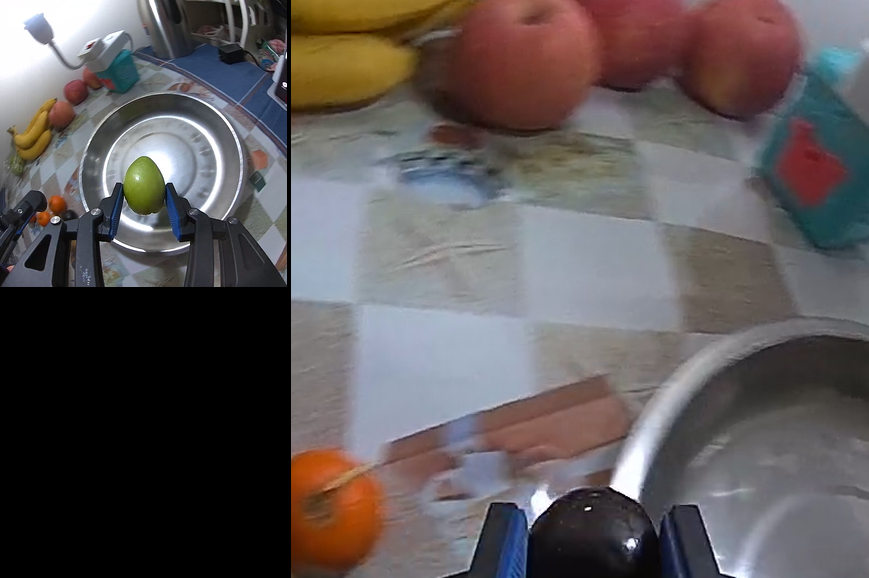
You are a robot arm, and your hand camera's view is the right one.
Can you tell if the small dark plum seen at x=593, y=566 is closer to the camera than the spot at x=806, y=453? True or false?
true
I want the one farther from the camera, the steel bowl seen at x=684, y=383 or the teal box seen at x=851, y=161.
the teal box
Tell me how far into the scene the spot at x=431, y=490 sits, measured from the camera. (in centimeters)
21.4 cm
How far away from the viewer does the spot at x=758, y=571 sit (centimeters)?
23.0 cm
